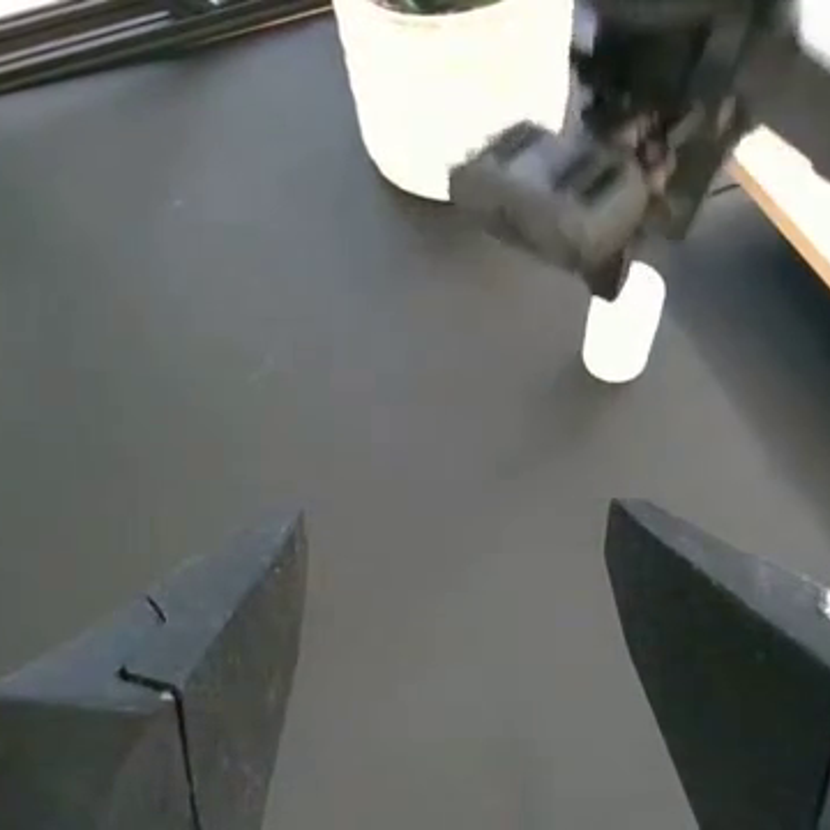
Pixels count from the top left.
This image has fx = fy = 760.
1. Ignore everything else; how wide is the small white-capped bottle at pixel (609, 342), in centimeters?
3.6 cm
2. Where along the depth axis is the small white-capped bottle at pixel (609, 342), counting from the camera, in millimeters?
Somewhere near 373 mm.
